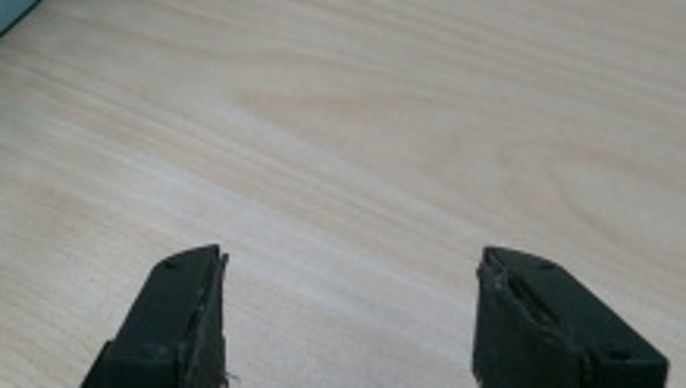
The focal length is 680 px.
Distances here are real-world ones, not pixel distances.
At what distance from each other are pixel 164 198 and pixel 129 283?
0.027m

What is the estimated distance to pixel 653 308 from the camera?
16.5 centimetres

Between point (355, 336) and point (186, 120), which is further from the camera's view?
point (186, 120)

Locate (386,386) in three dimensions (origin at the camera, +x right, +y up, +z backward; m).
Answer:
(0.009, -0.042, -0.146)

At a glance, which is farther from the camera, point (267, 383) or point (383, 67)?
point (383, 67)

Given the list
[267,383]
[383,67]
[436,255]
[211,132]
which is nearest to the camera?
[267,383]

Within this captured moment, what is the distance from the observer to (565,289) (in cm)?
8.7

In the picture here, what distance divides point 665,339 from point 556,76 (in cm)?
9.0

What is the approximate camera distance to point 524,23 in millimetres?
233

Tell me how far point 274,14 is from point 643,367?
7.24 inches

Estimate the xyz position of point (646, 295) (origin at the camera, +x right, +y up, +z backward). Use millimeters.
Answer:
(72, -25, -167)

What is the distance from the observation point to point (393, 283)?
0.537 ft

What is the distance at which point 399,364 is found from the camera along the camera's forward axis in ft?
0.492

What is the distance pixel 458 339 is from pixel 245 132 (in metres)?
0.083

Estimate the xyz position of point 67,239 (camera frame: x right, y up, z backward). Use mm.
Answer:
(-69, -11, -165)

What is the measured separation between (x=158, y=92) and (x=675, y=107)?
152 mm

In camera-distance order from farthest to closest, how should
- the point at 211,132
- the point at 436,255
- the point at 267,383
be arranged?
1. the point at 211,132
2. the point at 436,255
3. the point at 267,383

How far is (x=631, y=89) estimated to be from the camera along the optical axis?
215 mm

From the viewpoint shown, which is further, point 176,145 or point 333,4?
point 333,4

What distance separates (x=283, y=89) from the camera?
0.673ft

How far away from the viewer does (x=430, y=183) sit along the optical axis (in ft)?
0.608

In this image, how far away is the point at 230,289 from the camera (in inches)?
6.26

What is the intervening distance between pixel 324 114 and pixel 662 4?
0.420ft
